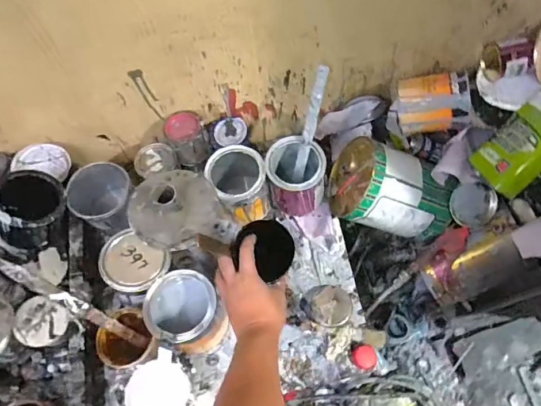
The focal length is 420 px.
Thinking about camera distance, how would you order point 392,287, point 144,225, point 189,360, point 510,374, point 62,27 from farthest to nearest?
point 510,374 > point 392,287 > point 189,360 > point 62,27 > point 144,225

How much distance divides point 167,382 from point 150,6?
55.2 cm

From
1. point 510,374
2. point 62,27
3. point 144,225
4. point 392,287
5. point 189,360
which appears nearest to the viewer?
point 144,225

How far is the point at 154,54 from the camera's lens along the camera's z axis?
0.675 metres

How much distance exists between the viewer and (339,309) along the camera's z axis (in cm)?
74.9

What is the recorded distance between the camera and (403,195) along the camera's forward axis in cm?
74.8

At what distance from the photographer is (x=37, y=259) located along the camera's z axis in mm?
743

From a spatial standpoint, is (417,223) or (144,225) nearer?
(144,225)

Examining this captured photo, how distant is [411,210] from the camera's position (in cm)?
76.2

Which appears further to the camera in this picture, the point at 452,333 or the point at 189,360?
the point at 452,333

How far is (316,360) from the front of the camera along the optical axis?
0.742 meters

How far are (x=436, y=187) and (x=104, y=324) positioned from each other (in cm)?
62.7

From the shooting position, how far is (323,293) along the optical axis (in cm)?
77.5

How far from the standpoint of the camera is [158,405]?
65.3 centimetres

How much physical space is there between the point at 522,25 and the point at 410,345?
94.6 cm

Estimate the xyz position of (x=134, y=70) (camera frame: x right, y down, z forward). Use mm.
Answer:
(-221, -217, 702)

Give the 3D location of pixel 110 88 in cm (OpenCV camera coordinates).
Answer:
(-26.8, -19.3, 72.8)

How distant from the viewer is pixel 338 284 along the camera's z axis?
2.607 ft

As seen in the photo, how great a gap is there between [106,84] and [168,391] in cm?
50.4

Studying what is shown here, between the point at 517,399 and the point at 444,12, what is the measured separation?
1151 millimetres

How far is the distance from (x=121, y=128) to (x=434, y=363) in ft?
3.667

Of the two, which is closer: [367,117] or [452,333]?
[367,117]

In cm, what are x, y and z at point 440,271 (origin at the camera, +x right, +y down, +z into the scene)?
(34.7, 14.0, 82.0)
